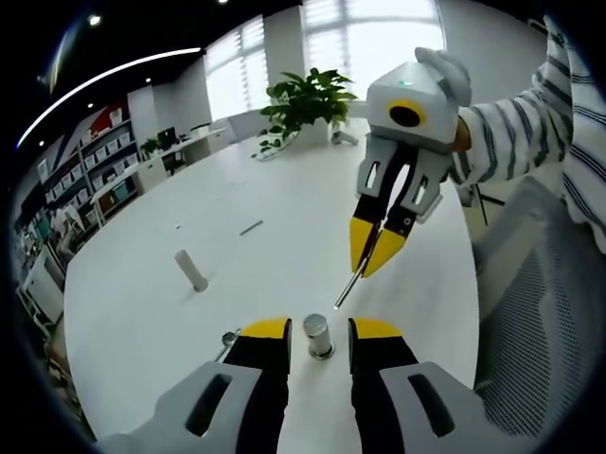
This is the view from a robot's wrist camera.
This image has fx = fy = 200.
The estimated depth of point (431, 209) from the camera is 145 mm.
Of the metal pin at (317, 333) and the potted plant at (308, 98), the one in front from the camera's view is the metal pin.
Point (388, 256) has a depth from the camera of 155 mm.
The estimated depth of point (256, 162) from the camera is 709 mm.
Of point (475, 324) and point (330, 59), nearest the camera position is point (475, 324).
